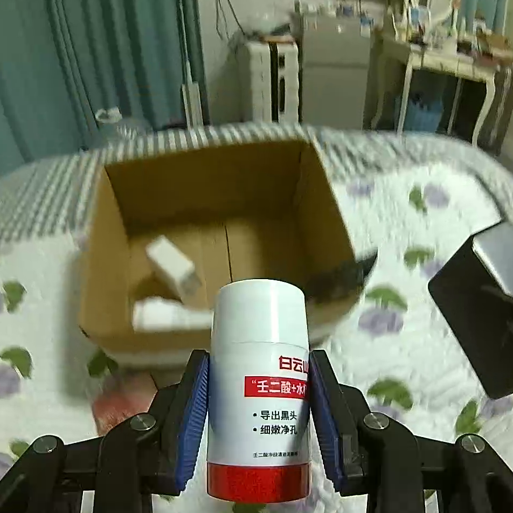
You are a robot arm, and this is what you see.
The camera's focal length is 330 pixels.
Could you tell me whether the white bottle at pixel (259,340) would fit into a gap 6 centimeters wide?
Answer: Yes.
From this vantage point, how far off is the cardboard box at pixel (253,209)?
Answer: 40.2 centimeters.
